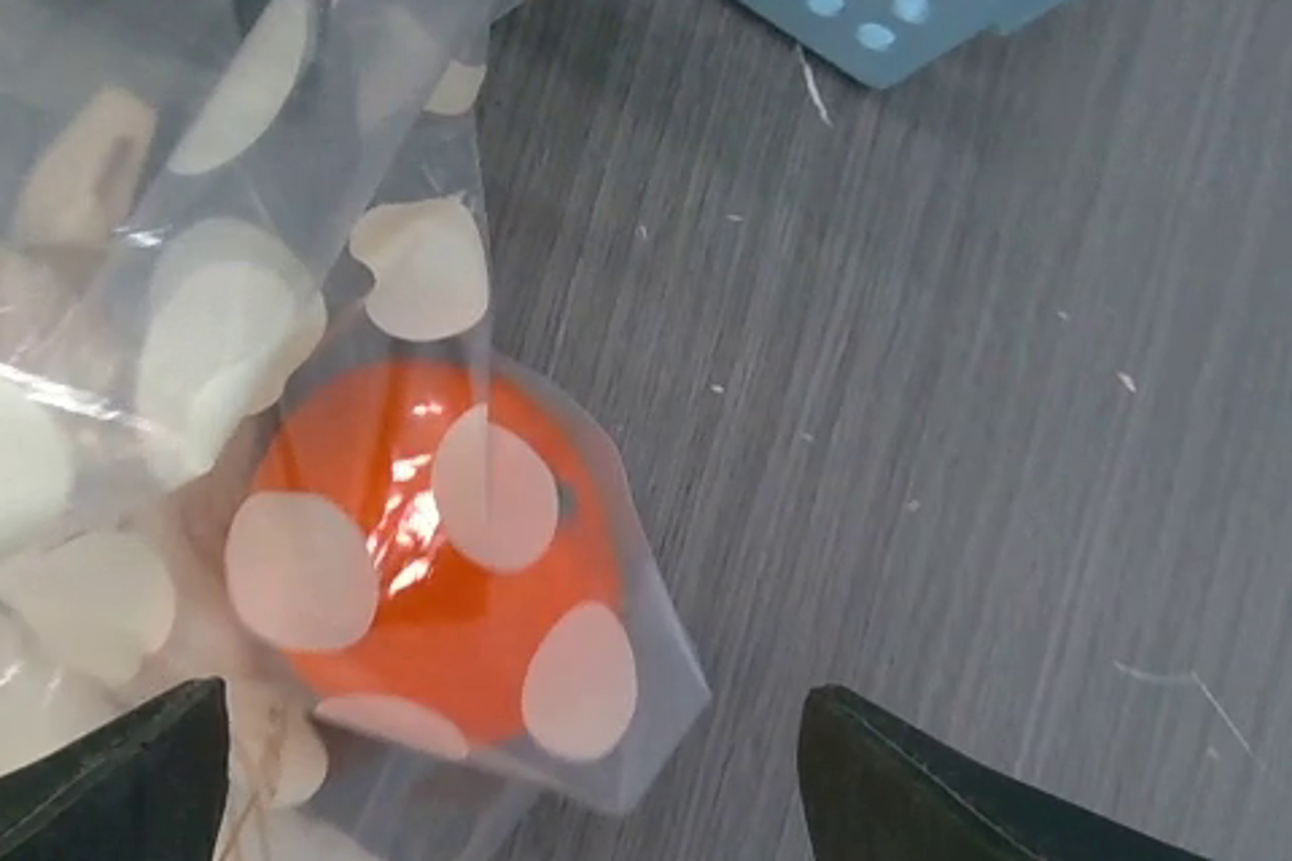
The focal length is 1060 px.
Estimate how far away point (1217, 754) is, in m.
0.306
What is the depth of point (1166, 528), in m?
0.298
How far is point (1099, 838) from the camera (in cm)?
8.9
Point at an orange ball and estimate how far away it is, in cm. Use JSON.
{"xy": [469, 493], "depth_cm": 17.7}
